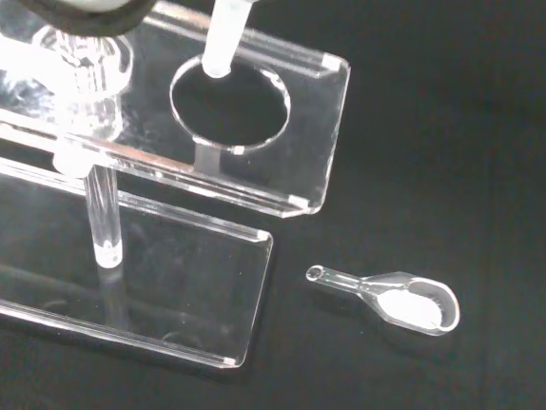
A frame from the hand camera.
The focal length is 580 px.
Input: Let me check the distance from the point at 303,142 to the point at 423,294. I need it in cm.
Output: 21.8 cm.
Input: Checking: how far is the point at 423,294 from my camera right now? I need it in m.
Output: 0.393 m.
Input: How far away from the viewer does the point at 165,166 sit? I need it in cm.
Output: 20.5 cm.
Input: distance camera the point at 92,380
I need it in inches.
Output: 13.4 in.
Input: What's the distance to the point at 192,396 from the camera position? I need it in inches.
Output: 13.6 in.
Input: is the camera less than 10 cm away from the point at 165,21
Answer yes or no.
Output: No.
